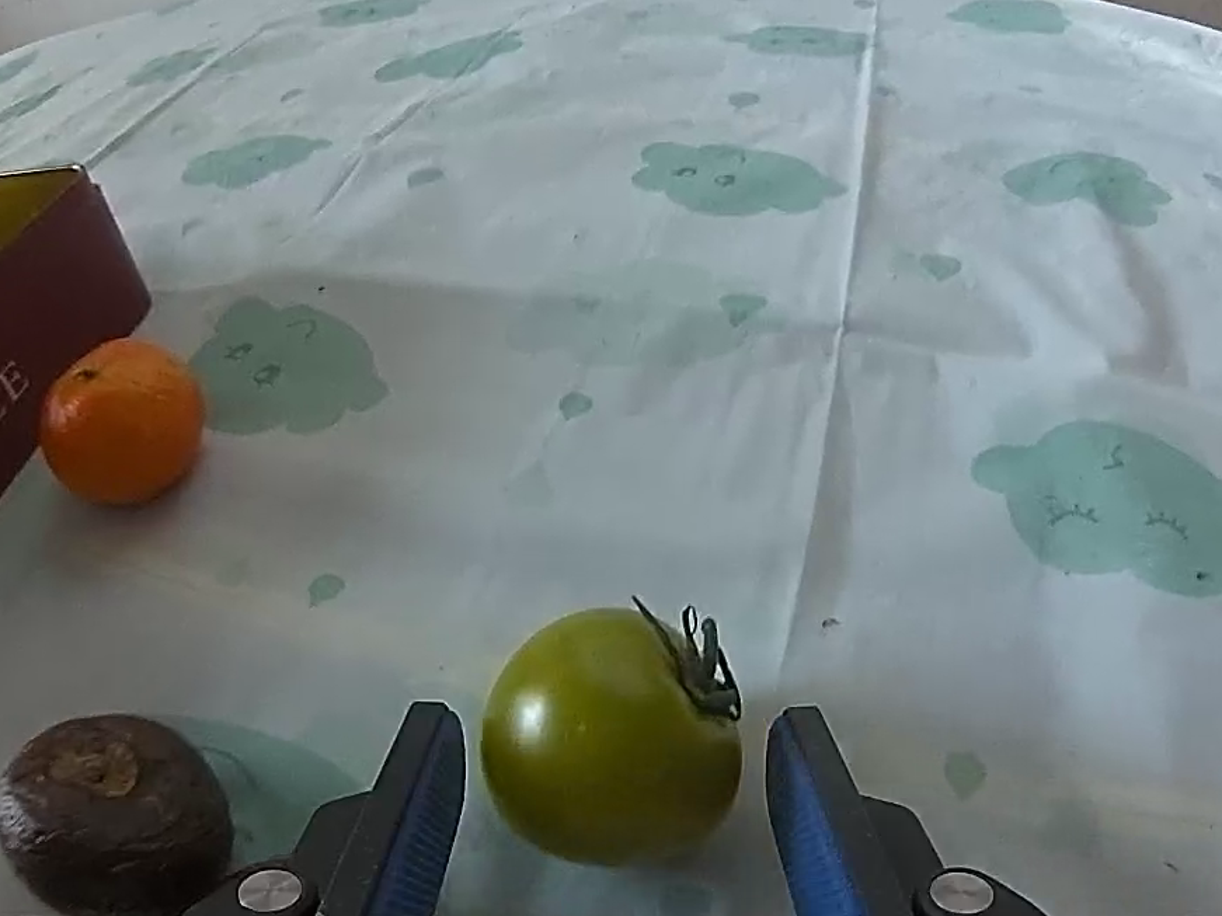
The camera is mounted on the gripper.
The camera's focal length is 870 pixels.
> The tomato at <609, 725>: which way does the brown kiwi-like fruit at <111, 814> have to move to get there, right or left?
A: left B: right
B
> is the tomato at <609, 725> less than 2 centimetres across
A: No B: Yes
A
